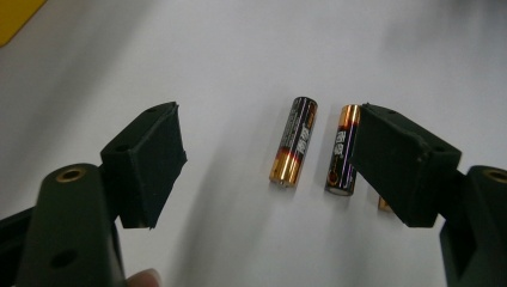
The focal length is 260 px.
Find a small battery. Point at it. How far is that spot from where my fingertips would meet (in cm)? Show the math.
Where the fingertips would meet: pixel (264, 132), depth: about 10.8 cm
Small battery: pixel (287, 164), depth: about 13.2 cm
Ahead = object depth - fingertip depth = 13.2 - 10.8 = 2.4 cm
Right of the fingertips: about 1.3 cm
Down from the fingertips: about 1.5 cm
Distance = sqrt(ahead^2 + right^2 + down^2) = sqrt(2.4^2 + 1.3^2 + 1.5^2) = 3.1 cm
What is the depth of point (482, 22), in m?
0.188
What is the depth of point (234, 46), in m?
0.168
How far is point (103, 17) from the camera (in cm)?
17.0
